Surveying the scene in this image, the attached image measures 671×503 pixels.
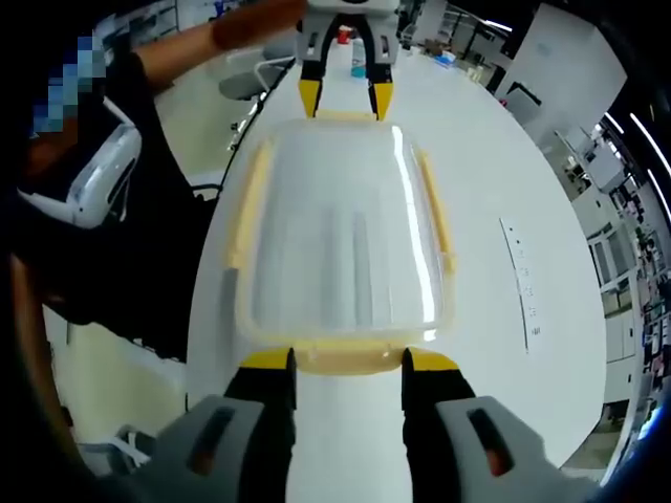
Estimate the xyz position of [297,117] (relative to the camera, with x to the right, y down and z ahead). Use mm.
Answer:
(-121, -334, 454)

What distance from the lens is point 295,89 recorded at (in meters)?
0.528

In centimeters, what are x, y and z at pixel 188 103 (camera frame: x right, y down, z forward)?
(-198.8, -190.1, 171.1)

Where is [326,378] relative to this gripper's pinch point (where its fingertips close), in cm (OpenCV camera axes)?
(-3.7, 10.0, 11.9)

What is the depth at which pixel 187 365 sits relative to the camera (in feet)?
0.721

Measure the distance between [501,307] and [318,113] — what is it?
0.409 meters

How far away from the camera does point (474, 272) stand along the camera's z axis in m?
0.338

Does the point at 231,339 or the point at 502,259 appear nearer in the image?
the point at 231,339

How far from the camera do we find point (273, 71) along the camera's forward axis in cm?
105.4

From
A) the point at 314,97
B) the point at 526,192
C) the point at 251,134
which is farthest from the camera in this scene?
the point at 526,192

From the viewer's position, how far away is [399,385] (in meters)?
0.252

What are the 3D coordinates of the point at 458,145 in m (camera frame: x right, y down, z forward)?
(0.310, -0.305, 0.503)

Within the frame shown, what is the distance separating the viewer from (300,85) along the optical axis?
163 millimetres

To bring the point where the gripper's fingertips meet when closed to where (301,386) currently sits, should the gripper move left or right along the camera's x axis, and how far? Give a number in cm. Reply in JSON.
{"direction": "left", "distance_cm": 6.9}

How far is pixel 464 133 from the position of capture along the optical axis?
546 millimetres

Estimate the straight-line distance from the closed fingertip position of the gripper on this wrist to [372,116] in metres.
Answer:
0.212

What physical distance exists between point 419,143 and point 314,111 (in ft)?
1.234

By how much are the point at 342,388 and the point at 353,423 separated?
0.054m

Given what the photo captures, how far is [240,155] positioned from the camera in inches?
15.01

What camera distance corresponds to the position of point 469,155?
49.0cm

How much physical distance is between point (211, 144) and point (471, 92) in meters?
1.898

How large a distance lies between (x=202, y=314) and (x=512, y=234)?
0.603 meters

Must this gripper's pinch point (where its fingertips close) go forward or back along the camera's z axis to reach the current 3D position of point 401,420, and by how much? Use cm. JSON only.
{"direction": "forward", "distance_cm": 10.2}

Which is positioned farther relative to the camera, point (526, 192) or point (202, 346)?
point (526, 192)

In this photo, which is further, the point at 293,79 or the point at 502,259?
the point at 293,79

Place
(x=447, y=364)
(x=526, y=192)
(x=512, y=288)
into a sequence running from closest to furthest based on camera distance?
(x=447, y=364)
(x=512, y=288)
(x=526, y=192)

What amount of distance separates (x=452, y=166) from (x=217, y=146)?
5.717ft
